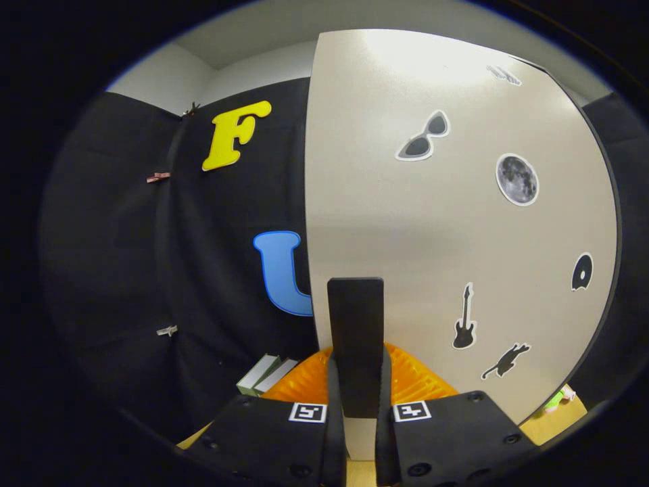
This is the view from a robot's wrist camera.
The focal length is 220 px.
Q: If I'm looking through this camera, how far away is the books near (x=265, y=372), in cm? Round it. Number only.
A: 43
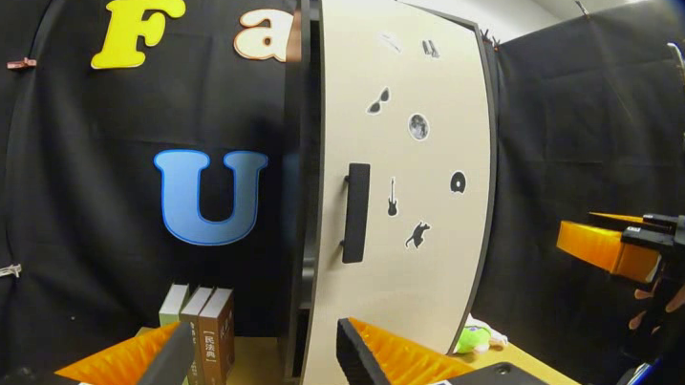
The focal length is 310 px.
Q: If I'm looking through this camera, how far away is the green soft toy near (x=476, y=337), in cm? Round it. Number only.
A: 72
